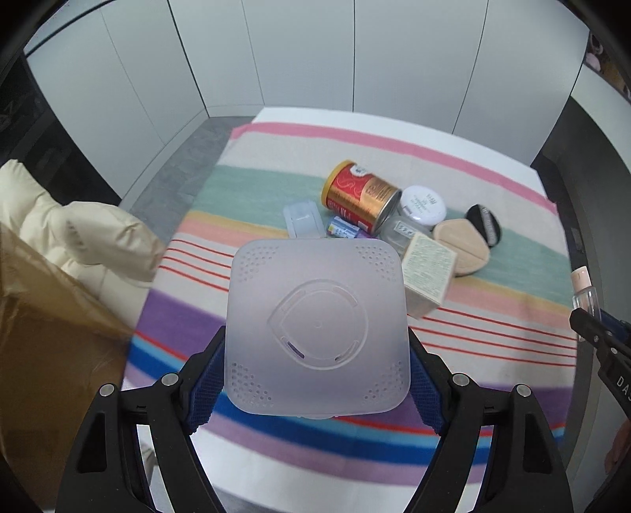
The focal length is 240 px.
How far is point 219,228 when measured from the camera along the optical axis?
26.1cm

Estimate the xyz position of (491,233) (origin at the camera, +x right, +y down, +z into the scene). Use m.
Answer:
(0.205, -0.039, 0.224)

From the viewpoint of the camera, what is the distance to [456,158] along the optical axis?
29.5 centimetres

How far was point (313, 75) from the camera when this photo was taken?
82.6cm

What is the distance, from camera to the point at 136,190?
93.3 cm

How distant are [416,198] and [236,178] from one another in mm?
224

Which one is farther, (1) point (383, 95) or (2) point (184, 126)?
(2) point (184, 126)

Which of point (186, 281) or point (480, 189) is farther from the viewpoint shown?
point (480, 189)

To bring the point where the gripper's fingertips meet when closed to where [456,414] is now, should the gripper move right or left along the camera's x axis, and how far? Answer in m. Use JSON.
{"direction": "right", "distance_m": 0.044}

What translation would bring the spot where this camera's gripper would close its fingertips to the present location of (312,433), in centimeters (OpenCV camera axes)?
(-0.1, 10.8, 4.1)

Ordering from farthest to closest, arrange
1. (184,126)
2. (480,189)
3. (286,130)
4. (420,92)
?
1. (184,126)
2. (420,92)
3. (286,130)
4. (480,189)

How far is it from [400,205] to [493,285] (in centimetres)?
13.9

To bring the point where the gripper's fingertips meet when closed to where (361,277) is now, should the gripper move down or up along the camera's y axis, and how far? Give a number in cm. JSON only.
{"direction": "up", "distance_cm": 3.0}

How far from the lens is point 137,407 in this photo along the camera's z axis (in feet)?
0.181

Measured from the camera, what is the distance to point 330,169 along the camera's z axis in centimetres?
29.0

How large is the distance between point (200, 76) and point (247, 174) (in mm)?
1244

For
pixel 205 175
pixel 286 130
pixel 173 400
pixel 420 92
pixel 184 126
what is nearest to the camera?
pixel 173 400

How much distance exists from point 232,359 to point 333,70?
1.114 meters

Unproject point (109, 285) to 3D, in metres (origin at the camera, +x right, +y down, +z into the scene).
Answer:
(-0.336, 0.032, 0.293)

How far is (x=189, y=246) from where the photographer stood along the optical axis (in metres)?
0.253

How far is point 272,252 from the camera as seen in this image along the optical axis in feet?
0.357

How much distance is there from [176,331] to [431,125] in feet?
3.792

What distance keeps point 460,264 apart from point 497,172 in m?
0.226

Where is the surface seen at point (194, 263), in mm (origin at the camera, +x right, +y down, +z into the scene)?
(-132, -4, 244)

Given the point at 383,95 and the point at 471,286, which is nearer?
the point at 471,286

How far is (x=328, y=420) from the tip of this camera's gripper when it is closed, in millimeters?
107

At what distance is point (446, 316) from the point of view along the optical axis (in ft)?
0.675
